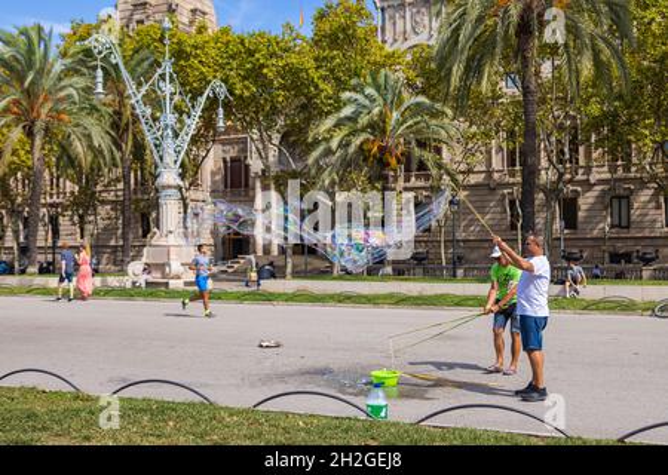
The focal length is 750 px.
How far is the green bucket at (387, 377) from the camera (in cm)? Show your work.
Opposite edges: (370, 376), (399, 380)
Actual size ≈ 32.0 cm
Apparent size = sqrt((399 - 370)^2 + (380 - 376)^2) = 29 px
Depth = focal length * actual size / apparent size = 750 * 32.0 / 29 = 827.6 cm
